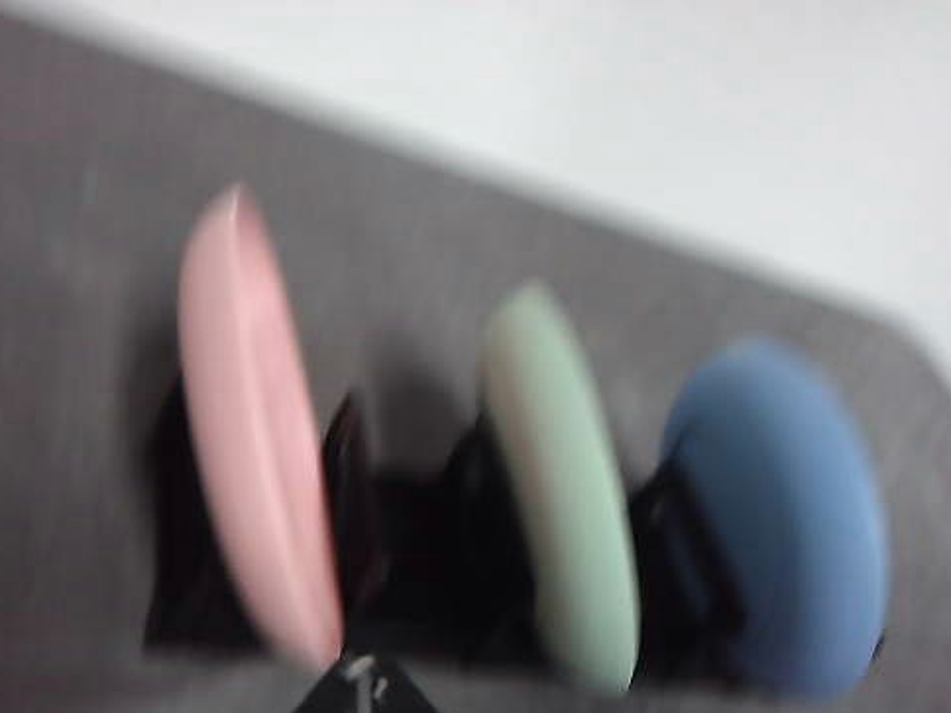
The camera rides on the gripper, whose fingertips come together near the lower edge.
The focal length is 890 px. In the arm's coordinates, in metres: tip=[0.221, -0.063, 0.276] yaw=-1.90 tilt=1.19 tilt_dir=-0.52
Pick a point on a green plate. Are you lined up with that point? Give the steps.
Green plate: pixel (539, 391)
Where the gripper would land if lowered vertically: below the image
Gap right in the image: about 0.115 m
Gap up in the image: about 0.211 m
Image right, in the arm's axes = (cos(yaw), sin(yaw)) = (cos(-1.90), sin(-1.90)) = (-0.323, -0.946)
Image up, in the arm's axes = (-sin(yaw), cos(yaw)) = (0.946, -0.323)
Move = gap right * image right + gap up * image up = 0.115 * (-0.323, -0.946) + 0.211 * (0.946, -0.323) = (0.162, -0.177) m
Target = tip + move = (0.221, -0.063) + (0.162, -0.177) = (0.383, -0.240) m
Length of the move = sqrt(0.162^2 + (-0.177)^2) = 0.240 m
Lined up (within 0.02 m)? 0.240 >= 0.02, so no
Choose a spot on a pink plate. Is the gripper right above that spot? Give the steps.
Pink plate: pixel (252, 413)
Where the gripper would land if lowered vertically: below the image
Gap right in the image: about -0.002 m
Gap up in the image: about 0.141 m
Image right, in the arm's axes = (cos(yaw), sin(yaw)) = (cos(-1.90), sin(-1.90)) = (-0.323, -0.946)
Image up, in the arm's axes = (-sin(yaw), cos(yaw)) = (0.946, -0.323)
Move = gap right * image right + gap up * image up = -0.002 * (-0.323, -0.946) + 0.141 * (0.946, -0.323) = (0.134, -0.044) m
Target = tip + move = (0.221, -0.063) + (0.134, -0.044) = (0.355, -0.107) m
Length of the move = sqrt(0.134^2 + (-0.044)^2) = 0.141 m
Lined up (within 0.02 m)? 0.141 >= 0.02, so no
